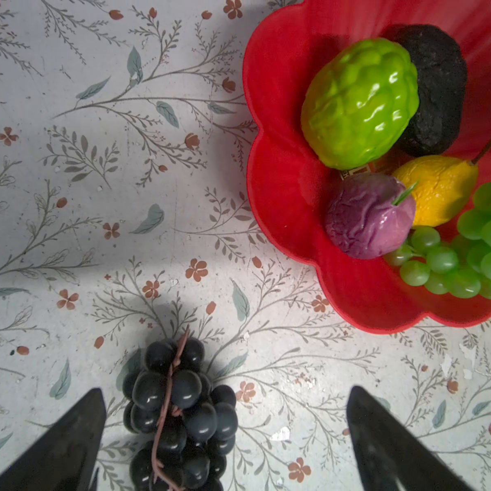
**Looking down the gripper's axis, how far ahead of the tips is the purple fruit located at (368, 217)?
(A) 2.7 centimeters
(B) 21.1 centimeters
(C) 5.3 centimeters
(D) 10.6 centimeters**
D

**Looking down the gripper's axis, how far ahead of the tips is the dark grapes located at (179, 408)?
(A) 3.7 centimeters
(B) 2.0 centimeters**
A

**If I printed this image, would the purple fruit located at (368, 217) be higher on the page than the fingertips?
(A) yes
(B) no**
A

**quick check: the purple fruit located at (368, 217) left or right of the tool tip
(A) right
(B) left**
A

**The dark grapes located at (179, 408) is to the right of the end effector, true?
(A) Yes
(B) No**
B

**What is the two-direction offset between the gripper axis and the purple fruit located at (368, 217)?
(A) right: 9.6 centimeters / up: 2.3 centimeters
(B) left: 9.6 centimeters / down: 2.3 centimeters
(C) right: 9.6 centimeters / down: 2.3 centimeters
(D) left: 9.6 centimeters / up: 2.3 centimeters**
A

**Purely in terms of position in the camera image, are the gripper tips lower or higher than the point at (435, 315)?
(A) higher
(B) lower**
B

